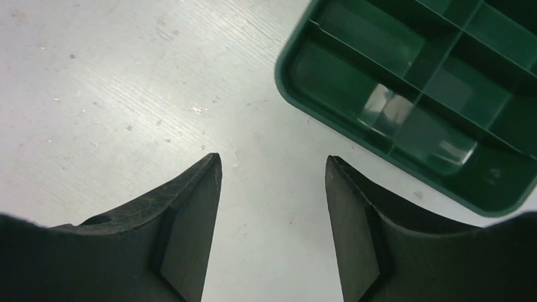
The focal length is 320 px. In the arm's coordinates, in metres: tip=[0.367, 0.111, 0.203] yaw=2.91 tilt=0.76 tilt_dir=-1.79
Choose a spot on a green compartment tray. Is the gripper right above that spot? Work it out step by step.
Green compartment tray: pixel (437, 59)
Going straight down, the gripper lands at: (277, 119)
Error right in the image ≈ 0.138 m
Error up in the image ≈ 0.058 m
Image right, in the arm's axes = (cos(yaw), sin(yaw)) = (cos(2.91), sin(2.91)) = (-0.973, 0.230)
Image up, in the arm's axes = (-sin(yaw), cos(yaw)) = (-0.230, -0.973)
Move = error right * image right + error up * image up = 0.138 * (-0.973, 0.230) + 0.058 * (-0.230, -0.973) = (-0.148, -0.025) m
New position = tip + move = (0.367, 0.111) + (-0.148, -0.025) = (0.219, 0.086) m
Distance to move = sqrt((-0.148)^2 + (-0.025)^2) = 0.150 m
Lined up (within 0.02 m)? 0.150 >= 0.02, so no
